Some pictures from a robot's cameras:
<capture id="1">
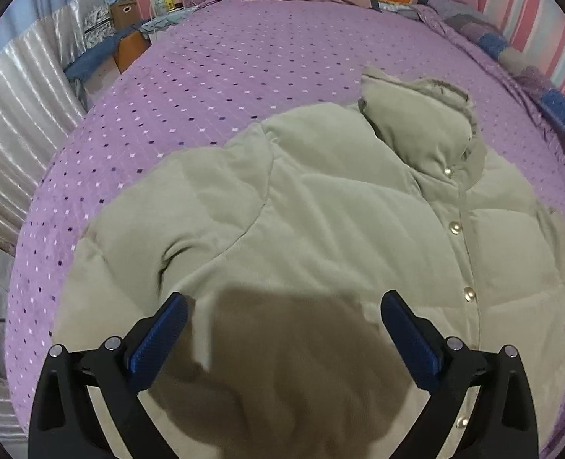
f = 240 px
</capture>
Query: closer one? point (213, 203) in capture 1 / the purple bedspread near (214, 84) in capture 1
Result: point (213, 203) in capture 1
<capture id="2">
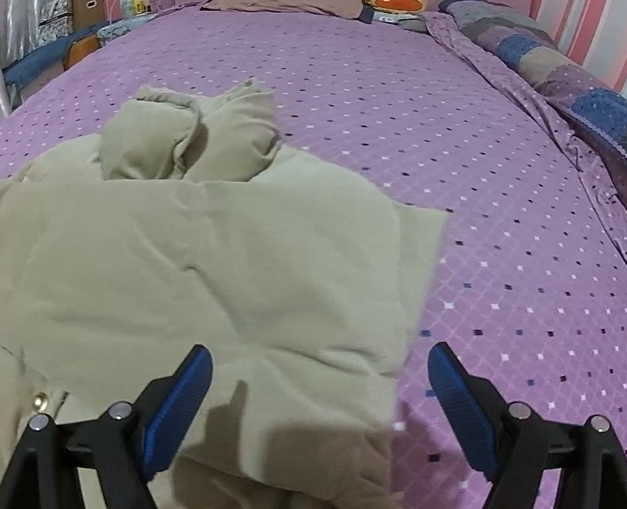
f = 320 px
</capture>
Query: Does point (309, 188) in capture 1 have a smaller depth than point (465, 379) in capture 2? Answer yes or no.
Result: No.
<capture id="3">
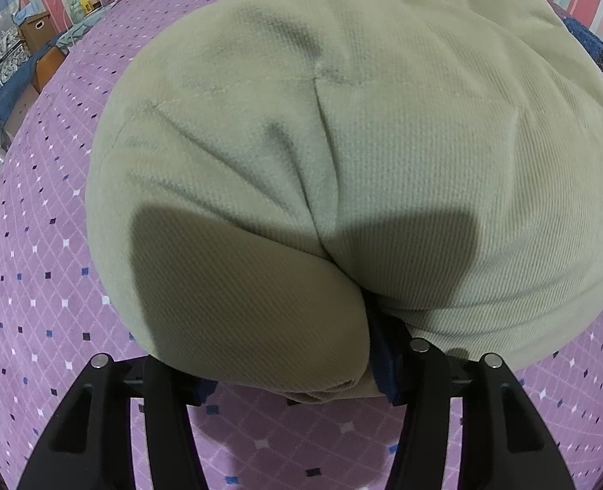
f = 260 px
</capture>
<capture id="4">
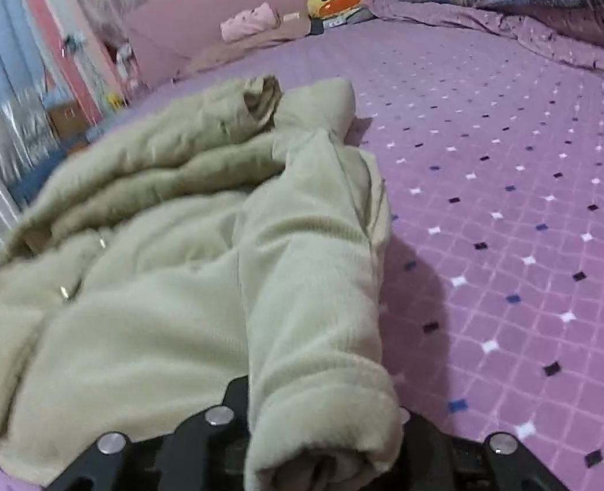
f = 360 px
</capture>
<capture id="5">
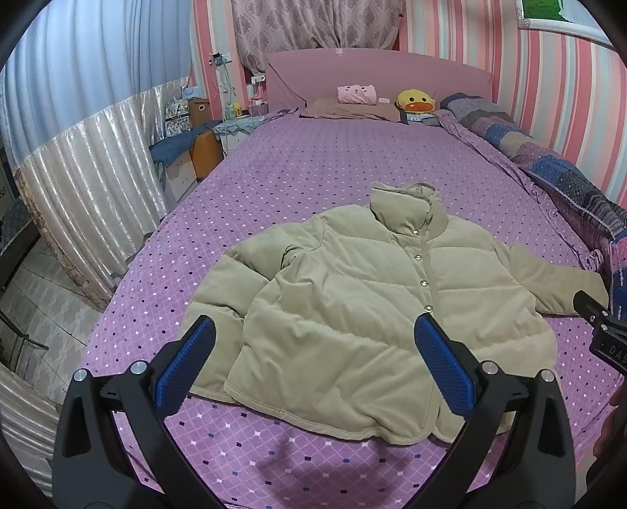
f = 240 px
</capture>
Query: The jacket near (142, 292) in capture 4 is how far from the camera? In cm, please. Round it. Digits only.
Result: 19
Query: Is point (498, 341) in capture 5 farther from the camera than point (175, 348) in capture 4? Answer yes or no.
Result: Yes.
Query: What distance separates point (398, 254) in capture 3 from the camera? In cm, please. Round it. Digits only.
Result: 7
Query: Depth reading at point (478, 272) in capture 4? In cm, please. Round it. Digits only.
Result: 19
